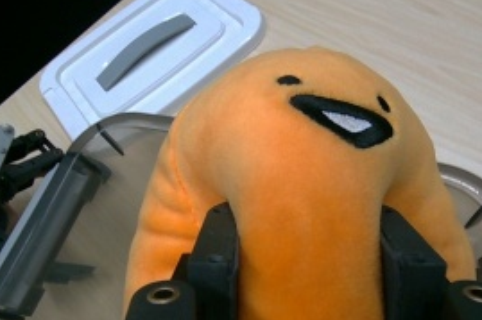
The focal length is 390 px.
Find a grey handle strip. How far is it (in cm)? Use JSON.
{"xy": [151, 40], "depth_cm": 42.2}
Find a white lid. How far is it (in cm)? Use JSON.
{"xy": [187, 61], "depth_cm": 41.1}
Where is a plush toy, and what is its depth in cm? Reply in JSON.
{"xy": [296, 142], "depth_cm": 8.3}
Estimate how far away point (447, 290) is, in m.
0.07
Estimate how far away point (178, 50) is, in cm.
41.9
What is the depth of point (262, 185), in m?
0.08
